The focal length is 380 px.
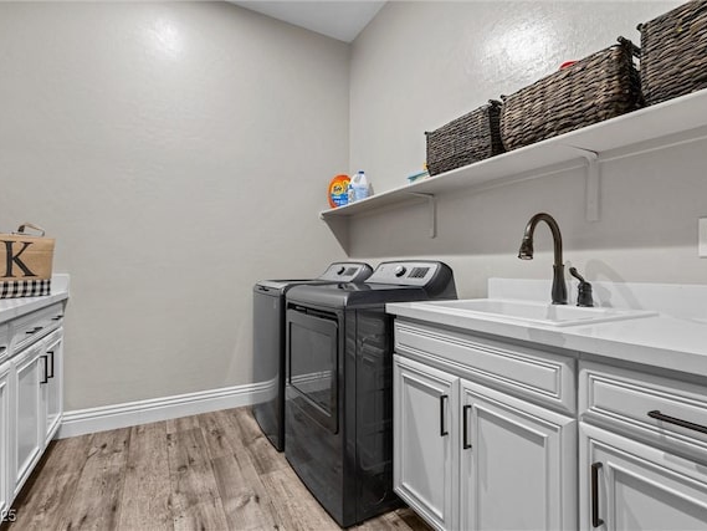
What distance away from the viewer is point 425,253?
2254 millimetres

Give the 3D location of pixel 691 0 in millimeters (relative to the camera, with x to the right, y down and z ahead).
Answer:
(876, -687, 1008)

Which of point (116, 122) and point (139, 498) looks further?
point (116, 122)

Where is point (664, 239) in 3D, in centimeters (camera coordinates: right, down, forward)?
(100, -8, 124)

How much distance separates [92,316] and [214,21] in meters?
2.08

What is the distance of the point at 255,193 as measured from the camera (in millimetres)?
2692

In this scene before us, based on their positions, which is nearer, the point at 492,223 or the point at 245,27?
the point at 492,223

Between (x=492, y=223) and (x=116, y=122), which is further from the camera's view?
(x=116, y=122)

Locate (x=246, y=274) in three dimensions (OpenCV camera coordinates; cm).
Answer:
(-75, 6, 265)

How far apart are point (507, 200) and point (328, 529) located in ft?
5.12

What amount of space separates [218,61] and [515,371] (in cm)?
266

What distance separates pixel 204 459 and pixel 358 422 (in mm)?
978

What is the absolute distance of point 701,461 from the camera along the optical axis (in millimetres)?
699

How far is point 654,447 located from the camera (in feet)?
2.50

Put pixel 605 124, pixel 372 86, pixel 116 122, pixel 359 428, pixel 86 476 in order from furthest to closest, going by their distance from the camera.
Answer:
1. pixel 372 86
2. pixel 116 122
3. pixel 86 476
4. pixel 359 428
5. pixel 605 124

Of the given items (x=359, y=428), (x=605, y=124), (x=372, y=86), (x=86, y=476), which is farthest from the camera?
(x=372, y=86)

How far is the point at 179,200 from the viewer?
2446 mm

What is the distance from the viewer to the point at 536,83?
1356mm

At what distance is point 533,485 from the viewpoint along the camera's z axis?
0.98 m

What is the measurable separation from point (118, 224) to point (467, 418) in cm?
221

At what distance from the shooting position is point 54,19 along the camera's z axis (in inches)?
83.6

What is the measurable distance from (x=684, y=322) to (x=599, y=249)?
396 millimetres

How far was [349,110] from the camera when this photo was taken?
3068 millimetres
